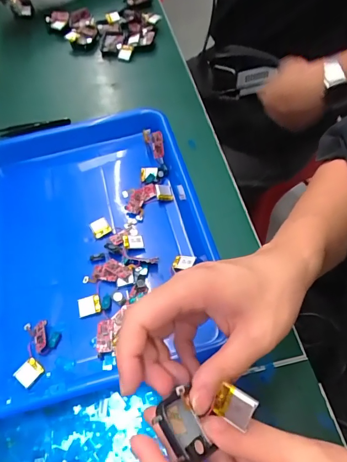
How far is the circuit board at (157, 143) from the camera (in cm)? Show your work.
Opposite edges: (156, 130), (158, 159)
Physical span ~ 3.5 cm
Span in the image = sqrt((158 - 156)**2 + (159 - 130)**2) = 29 px
Focal length ~ 380 px
Distance = focal length * physical span / span in the image = 380 * 3.5 / 29 = 45.9 cm
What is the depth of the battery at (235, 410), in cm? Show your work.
Opposite edges: (216, 395), (252, 418)
Physical span ~ 2.3 cm
Span in the image = sqrt((252 - 216)**2 + (418 - 395)**2) = 43 px
Distance = focal length * physical span / span in the image = 380 * 2.3 / 43 = 20.3 cm
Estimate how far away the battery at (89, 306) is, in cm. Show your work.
Opposite edges: (78, 309), (100, 302)
Physical span ~ 2.2 cm
Span in the image = sqrt((100 - 78)**2 + (309 - 302)**2) = 23 px
Distance = focal length * physical span / span in the image = 380 * 2.2 / 23 = 36.3 cm
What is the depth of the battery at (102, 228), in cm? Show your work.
Opposite edges: (92, 232), (109, 224)
Physical span ~ 2.1 cm
Span in the image = sqrt((109 - 92)**2 + (232 - 224)**2) = 19 px
Distance = focal length * physical span / span in the image = 380 * 2.1 / 19 = 42.0 cm
